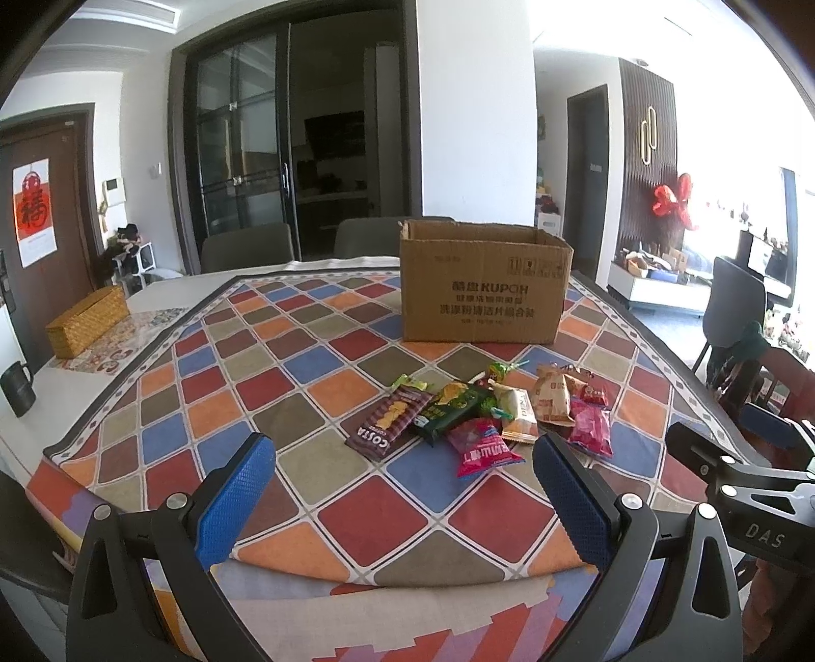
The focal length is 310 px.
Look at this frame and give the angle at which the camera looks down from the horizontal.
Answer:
28°
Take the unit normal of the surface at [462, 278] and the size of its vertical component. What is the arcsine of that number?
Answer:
3°
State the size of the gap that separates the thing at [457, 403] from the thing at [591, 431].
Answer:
9.1 centimetres
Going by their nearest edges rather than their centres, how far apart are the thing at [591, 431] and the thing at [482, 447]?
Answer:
6.3 centimetres
